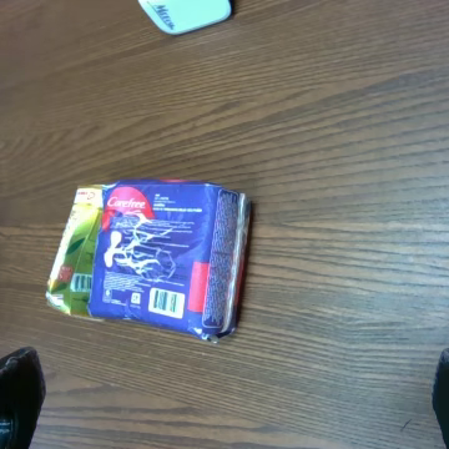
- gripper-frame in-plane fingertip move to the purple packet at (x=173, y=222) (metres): left 0.051, then down 0.065
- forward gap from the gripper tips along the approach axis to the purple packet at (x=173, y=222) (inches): 8.9
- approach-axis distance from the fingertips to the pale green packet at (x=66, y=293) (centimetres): 23.7
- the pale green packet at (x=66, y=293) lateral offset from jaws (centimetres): left 15.7
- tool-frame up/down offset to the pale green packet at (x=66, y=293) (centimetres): down 14.2
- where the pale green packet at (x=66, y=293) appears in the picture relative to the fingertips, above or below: above
